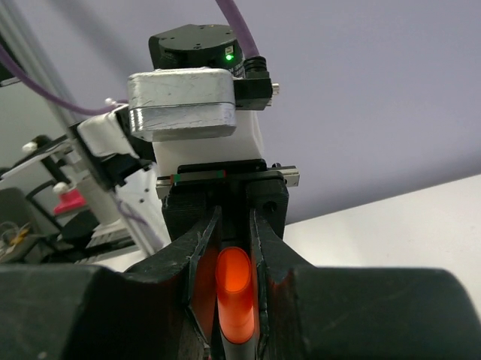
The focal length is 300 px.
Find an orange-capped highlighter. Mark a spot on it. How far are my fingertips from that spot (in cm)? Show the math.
Where the fingertips would meet: at (235, 215), depth ≈ 14.9 cm
Orange-capped highlighter: at (233, 270), depth ≈ 11.8 cm
Forward = object depth - fingertip depth = 11.8 - 14.9 = -3.1 cm
Right of the fingertips ≈ 0.0 cm
Down from the fingertips ≈ 1.8 cm
Distance = √(forward² + right² + down²) = √((-3.1)² + 0.0² + 1.8²) = 3.6 cm
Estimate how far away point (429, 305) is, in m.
0.031
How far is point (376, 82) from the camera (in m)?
0.640
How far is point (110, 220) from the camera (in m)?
1.073
